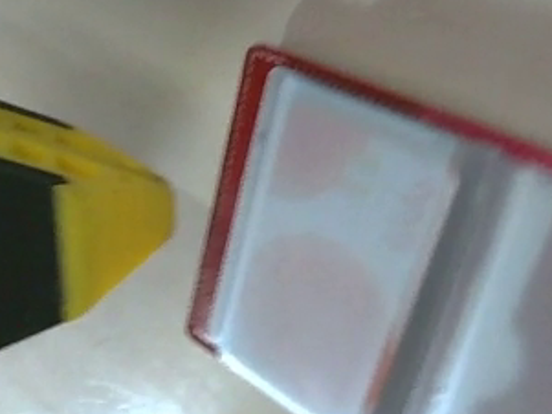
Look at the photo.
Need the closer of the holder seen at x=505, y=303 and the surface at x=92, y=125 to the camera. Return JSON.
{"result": "holder seen at x=505, y=303"}

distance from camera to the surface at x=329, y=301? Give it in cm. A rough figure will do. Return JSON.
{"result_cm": 20}

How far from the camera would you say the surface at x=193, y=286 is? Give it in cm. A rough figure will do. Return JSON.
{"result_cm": 25}

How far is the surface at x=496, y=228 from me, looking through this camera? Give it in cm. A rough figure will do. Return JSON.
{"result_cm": 17}

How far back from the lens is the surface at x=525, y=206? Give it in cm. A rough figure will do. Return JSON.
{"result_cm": 17}

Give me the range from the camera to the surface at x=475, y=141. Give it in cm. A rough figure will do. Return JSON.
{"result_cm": 17}

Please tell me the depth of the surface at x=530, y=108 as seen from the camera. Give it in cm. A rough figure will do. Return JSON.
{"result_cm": 17}

